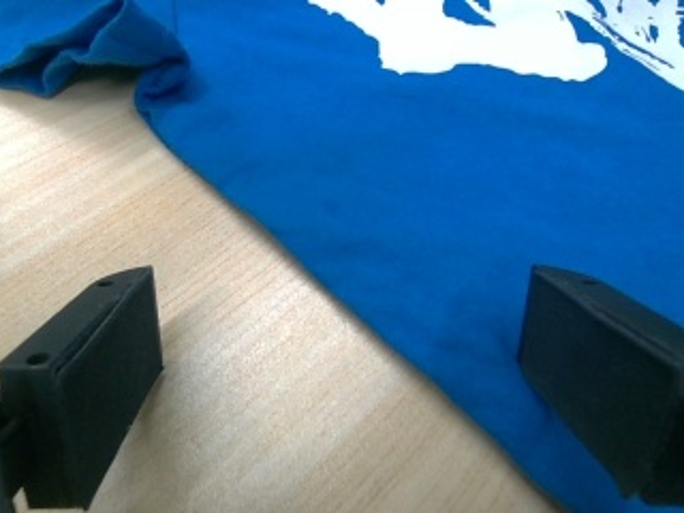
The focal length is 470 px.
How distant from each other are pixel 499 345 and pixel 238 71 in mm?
111

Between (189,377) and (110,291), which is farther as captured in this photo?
(189,377)

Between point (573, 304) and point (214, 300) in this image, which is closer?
point (573, 304)

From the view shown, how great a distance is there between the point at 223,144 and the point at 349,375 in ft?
0.24

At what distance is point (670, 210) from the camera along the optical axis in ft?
0.43

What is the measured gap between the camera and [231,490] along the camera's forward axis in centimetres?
8.8

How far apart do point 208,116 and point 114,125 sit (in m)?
0.03

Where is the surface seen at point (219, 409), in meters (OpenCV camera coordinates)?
(-0.026, 0.032, 0.095)

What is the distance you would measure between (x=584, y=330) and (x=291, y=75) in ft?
0.37

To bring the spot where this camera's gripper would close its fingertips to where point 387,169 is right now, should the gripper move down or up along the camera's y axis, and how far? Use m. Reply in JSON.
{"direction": "up", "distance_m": 0.032}

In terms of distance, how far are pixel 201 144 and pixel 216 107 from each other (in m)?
0.01

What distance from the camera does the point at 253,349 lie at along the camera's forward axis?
0.336 feet

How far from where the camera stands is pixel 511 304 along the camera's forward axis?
0.11 m

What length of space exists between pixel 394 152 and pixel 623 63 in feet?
0.30

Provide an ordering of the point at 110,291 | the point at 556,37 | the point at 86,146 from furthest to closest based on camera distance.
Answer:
1. the point at 556,37
2. the point at 86,146
3. the point at 110,291

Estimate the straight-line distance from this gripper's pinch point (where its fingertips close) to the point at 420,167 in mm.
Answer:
43

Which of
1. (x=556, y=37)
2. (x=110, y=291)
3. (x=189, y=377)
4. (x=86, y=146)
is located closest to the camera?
(x=110, y=291)

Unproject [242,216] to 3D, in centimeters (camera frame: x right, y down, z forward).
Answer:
(-2.6, -1.0, 12.0)

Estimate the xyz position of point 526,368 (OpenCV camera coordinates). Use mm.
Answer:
(39, 24, 101)

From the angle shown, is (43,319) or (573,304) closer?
(573,304)

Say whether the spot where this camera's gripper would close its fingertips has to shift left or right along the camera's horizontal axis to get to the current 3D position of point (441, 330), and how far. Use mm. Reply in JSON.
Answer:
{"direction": "right", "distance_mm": 23}

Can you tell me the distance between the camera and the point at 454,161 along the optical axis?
0.443 feet

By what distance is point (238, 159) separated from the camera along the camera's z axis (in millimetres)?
127

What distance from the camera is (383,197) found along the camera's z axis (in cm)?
12.6

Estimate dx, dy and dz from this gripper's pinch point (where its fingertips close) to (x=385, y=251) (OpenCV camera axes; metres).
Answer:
(0.011, -0.009, 0.004)

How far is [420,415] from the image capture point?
9.9cm

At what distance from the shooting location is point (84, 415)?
61 mm
